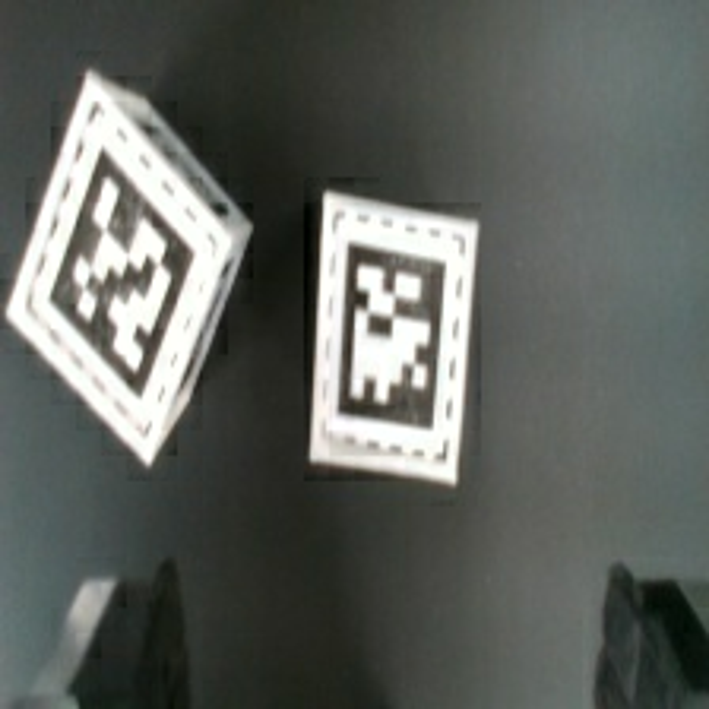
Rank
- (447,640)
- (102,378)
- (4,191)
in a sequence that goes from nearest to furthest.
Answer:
(102,378), (4,191), (447,640)

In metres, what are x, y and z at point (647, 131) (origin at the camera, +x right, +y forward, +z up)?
(0.075, 0.131, 0.032)

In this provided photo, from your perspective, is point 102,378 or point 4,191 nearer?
point 102,378

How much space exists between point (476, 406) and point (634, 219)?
1.97 inches

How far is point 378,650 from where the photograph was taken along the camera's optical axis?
0.458 ft

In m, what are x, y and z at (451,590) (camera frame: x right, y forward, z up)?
(0.025, 0.139, -0.038)

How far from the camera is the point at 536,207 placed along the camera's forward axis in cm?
13.1

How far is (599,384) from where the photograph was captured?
0.449ft

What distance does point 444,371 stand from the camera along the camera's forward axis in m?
0.101

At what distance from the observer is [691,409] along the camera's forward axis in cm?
14.0

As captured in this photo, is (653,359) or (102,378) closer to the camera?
(102,378)

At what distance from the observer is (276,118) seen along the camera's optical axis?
0.404ft

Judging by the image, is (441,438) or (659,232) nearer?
(441,438)

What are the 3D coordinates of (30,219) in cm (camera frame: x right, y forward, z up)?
(-8.0, 12.1, 1.8)

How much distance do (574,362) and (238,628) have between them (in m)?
0.099

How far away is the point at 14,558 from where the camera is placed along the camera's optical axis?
0.129 meters

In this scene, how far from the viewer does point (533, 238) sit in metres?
0.131

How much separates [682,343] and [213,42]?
13.1 centimetres

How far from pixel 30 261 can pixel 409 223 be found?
0.071m

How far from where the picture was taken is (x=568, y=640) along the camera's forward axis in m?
0.144

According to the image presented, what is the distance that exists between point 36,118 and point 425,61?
9.4 centimetres

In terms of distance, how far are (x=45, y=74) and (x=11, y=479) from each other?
5.8cm

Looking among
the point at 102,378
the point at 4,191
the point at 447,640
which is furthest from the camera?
the point at 447,640
